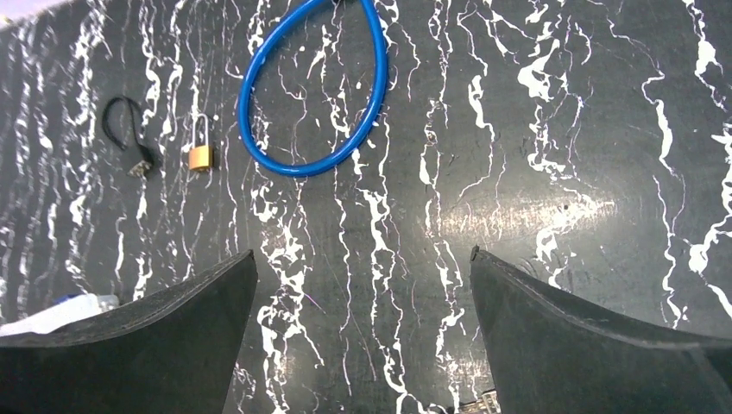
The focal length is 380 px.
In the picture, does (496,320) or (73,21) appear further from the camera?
(73,21)

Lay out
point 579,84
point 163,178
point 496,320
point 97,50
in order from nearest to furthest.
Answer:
point 496,320 → point 579,84 → point 163,178 → point 97,50

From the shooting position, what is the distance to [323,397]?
1.209 feet

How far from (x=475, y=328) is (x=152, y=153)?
450mm

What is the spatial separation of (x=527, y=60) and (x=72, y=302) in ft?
1.878

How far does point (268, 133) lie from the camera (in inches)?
17.02

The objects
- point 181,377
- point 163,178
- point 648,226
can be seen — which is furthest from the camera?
point 163,178

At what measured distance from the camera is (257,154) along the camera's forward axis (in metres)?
0.422

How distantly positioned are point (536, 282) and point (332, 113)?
1.103 ft

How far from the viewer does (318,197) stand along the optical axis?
39.9 cm

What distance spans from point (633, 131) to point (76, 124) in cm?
70.1

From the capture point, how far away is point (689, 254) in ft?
0.937

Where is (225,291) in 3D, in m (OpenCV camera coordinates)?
(-0.044, 0.025, 0.116)

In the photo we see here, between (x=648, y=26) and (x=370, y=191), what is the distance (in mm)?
281

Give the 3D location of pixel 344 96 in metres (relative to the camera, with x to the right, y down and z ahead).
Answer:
(-0.024, -0.124, 0.405)

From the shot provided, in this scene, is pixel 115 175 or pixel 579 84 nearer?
pixel 579 84

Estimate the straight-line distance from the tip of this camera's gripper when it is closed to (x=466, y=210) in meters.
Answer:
0.222

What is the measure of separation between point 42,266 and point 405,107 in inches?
22.12

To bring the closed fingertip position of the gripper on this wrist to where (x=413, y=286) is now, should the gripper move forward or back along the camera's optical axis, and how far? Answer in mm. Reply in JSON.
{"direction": "forward", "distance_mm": 204}

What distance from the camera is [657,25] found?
0.313 meters

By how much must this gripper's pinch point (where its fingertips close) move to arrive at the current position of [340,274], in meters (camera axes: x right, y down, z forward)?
(-0.019, 0.047, 0.230)

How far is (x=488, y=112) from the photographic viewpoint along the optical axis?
351 mm

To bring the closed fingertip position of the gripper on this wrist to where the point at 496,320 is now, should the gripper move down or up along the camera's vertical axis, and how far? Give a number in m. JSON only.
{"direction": "down", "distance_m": 0.018}

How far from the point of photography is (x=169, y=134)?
0.484 meters

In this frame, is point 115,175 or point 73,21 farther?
point 73,21

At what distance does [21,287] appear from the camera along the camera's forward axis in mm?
545

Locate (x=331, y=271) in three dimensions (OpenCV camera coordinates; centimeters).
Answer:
(-3.6, 6.2, 38.3)
